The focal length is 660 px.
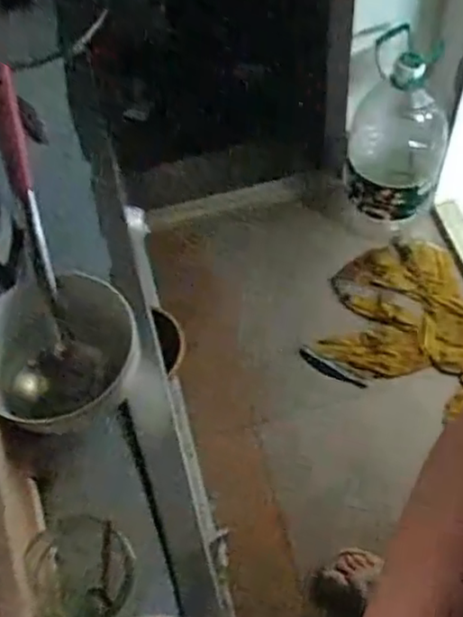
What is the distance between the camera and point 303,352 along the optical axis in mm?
1520

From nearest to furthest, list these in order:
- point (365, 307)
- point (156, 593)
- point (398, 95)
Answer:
point (156, 593) < point (398, 95) < point (365, 307)

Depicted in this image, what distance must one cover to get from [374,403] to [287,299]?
12.41 inches

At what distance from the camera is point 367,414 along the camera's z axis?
143.7 cm

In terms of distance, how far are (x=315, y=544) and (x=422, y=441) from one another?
1.077ft

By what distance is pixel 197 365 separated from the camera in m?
1.442

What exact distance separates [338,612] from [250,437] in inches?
16.47

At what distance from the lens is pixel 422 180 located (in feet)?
5.018

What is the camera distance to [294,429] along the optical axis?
143.0 centimetres

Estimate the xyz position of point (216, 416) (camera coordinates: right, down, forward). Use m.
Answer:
(-0.032, 0.235, 1.424)

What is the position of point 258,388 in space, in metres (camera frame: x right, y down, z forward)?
(0.061, 0.177, 1.453)

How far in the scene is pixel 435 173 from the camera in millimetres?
1517

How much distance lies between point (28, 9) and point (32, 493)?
2.215 ft

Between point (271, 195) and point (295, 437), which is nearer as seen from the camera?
point (295, 437)

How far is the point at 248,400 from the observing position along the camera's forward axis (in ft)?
4.694

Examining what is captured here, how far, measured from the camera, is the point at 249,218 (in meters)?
1.619

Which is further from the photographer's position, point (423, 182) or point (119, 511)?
point (423, 182)

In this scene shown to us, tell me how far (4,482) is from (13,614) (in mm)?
195

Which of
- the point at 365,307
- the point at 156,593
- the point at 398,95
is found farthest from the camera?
the point at 365,307

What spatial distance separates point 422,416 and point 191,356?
0.530 meters

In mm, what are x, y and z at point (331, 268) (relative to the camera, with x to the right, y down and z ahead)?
(253, -100, 1661)

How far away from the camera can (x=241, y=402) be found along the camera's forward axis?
4.683 feet
